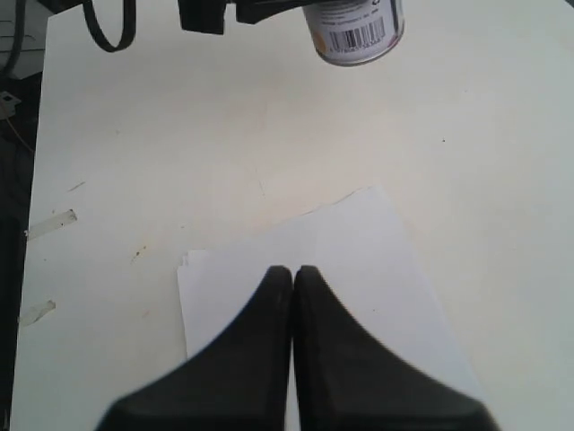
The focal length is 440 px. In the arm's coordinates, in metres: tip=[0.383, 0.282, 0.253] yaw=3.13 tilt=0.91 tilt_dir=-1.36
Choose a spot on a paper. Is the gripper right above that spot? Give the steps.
Paper: pixel (353, 238)
Going straight down, the gripper lands at: (374, 410)
Gap right in the image ≈ -0.005 m
Gap up in the image ≈ 0.148 m
Image right, in the arm's axes = (cos(yaw), sin(yaw)) = (cos(3.13), sin(3.13)) = (-1.000, 0.012)
Image up, in the arm's axes = (-sin(yaw), cos(yaw)) = (-0.012, -1.000)
Move = gap right × image right + gap up × image up = -0.005 × (-1.000, 0.012) + 0.148 × (-0.012, -1.000) = (0.003, -0.148) m
Target = tip + move = (0.383, 0.282) + (0.003, -0.148) = (0.386, 0.134) m
Length of the move = √(0.003² + (-0.148)²) = 0.148 m
Lined up (within 0.02 m)? 0.148 ≥ 0.02, so no
